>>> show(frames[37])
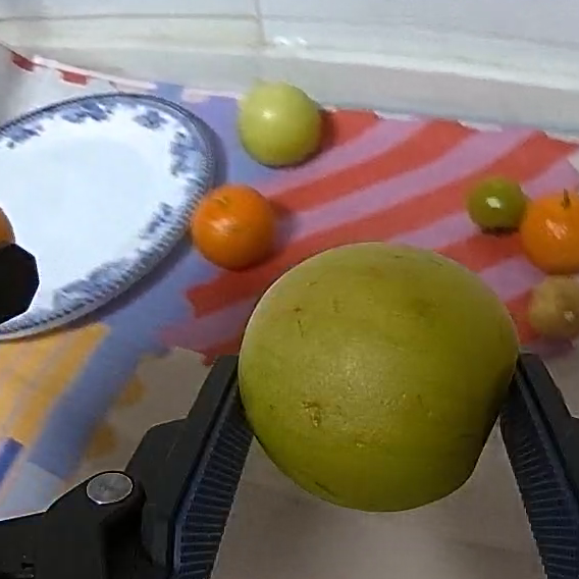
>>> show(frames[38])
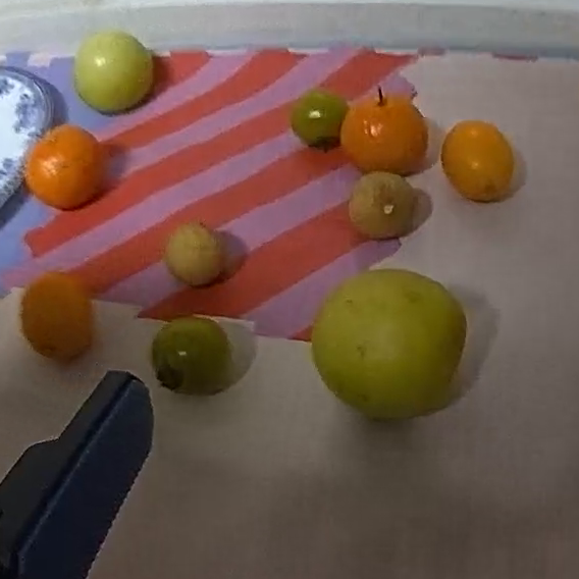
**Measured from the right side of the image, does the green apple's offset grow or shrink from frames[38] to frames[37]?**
shrink

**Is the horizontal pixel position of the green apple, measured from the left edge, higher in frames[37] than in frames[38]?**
yes

